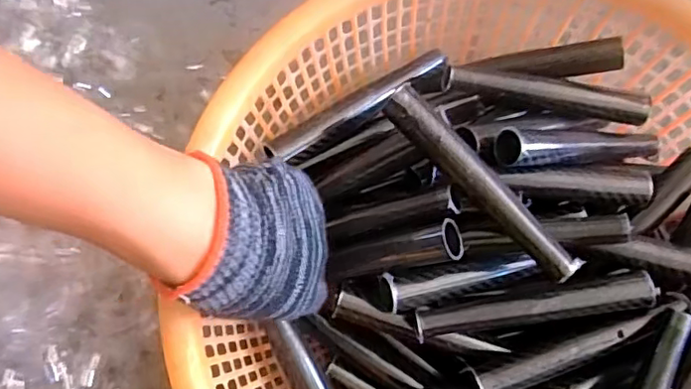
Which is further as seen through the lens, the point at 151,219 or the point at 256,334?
the point at 256,334

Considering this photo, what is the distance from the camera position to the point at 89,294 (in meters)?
0.437

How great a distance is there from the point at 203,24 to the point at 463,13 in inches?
8.81

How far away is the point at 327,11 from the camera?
1.238 ft

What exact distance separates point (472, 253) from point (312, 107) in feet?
0.506

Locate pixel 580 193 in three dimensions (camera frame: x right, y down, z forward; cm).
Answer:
(15.6, -0.1, 39.8)

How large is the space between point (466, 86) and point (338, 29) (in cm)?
9.8

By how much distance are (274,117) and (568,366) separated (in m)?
0.249

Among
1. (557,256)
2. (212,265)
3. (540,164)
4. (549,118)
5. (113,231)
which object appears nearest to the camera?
(113,231)

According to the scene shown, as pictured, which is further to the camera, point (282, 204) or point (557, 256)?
point (557, 256)

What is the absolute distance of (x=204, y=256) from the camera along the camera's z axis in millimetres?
262

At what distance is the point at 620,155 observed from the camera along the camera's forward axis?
43.0cm

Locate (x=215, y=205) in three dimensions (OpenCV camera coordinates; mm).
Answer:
(-58, 5, 269)

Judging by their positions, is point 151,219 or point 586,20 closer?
point 151,219

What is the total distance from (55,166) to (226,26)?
0.319 metres

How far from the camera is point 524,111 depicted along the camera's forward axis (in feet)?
1.399

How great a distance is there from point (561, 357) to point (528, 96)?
0.177 meters

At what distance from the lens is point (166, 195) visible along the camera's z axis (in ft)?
0.838

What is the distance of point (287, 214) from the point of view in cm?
31.0

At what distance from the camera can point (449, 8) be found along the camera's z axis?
42.0 centimetres

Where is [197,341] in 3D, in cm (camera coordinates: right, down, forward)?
(-8.3, 8.2, 33.5)

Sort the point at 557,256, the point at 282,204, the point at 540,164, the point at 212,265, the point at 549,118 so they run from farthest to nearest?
the point at 549,118, the point at 540,164, the point at 557,256, the point at 282,204, the point at 212,265

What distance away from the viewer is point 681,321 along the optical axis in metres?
0.363
